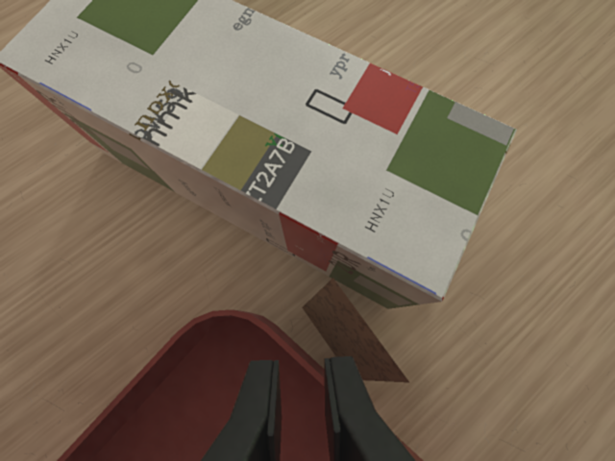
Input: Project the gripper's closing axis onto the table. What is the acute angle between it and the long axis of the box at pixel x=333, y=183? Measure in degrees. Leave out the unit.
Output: 31
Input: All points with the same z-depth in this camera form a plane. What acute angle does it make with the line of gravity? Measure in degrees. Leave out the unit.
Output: 75
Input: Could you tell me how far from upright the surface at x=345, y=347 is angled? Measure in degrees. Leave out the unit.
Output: 14
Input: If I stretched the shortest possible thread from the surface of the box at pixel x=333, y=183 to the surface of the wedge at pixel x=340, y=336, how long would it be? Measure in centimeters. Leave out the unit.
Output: 0.8
